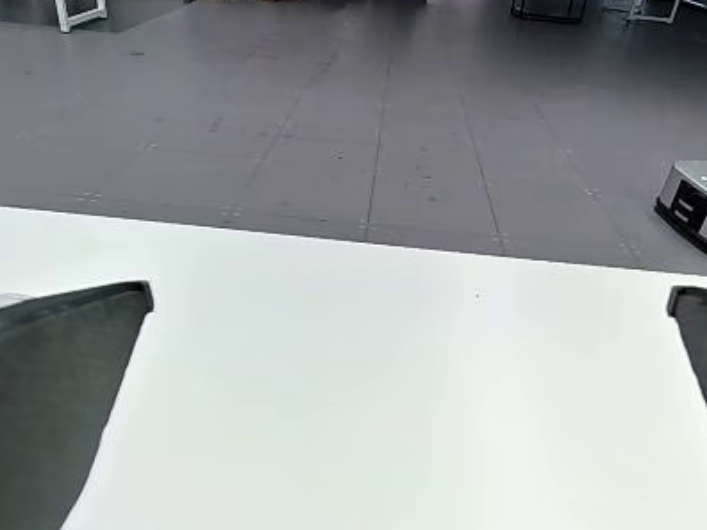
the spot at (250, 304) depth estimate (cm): 38
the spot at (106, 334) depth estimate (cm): 9
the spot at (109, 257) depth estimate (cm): 41
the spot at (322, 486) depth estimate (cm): 27
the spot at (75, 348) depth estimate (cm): 8
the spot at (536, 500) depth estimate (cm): 27
